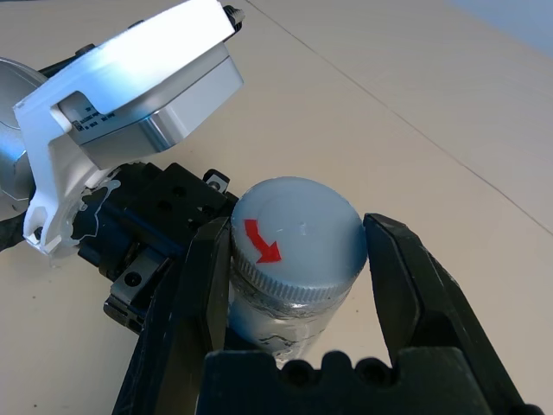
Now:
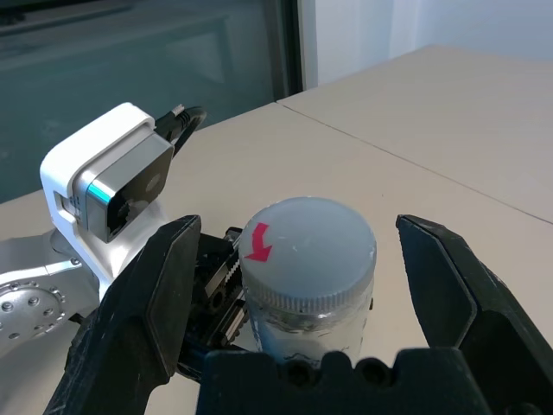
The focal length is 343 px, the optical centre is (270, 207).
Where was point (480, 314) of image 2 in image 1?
on the gripper
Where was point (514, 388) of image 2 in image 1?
on the gripper
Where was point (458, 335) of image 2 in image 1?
on the gripper
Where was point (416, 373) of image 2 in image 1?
on the gripper
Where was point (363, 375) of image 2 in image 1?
on the gripper
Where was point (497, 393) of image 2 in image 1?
on the gripper
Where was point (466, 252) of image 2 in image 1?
on the gripper
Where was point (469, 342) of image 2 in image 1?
on the gripper
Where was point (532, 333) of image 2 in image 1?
on the gripper
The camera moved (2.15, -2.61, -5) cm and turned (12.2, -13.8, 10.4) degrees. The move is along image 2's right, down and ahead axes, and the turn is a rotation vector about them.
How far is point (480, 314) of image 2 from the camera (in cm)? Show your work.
Same point in image 1: it moves with the camera, so can't triangulate
Estimated depth ≈ 7.5 cm
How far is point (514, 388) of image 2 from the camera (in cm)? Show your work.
Same point in image 1: it moves with the camera, so can't triangulate
Estimated depth ≈ 6.9 cm
